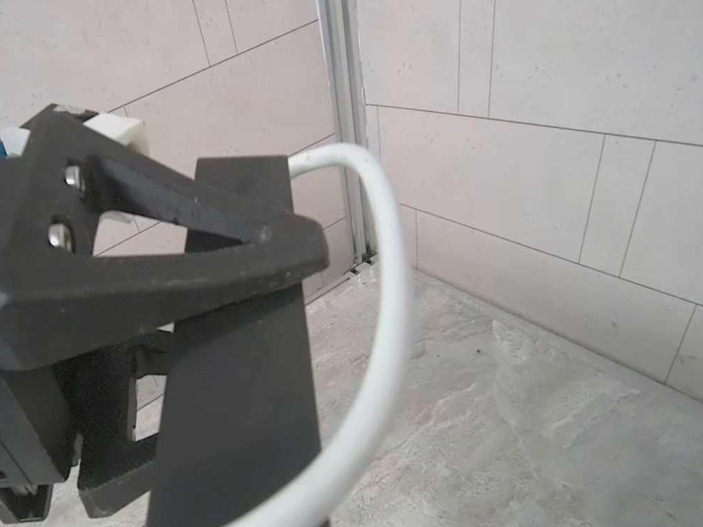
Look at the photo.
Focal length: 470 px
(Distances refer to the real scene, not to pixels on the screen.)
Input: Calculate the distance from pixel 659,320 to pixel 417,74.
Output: 32.7 cm.
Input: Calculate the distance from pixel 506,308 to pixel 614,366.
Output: 13.4 cm.
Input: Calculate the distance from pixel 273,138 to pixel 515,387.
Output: 39.1 cm.
